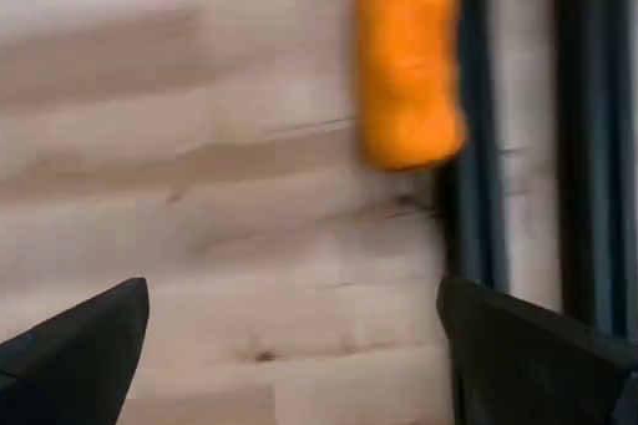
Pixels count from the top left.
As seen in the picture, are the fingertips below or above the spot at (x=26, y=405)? above
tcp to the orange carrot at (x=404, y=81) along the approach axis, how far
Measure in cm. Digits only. 7.5
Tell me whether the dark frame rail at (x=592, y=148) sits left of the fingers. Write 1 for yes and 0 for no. 0
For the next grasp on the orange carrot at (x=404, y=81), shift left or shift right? right
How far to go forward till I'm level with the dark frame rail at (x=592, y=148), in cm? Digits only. 8.0
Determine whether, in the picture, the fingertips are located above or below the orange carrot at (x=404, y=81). below
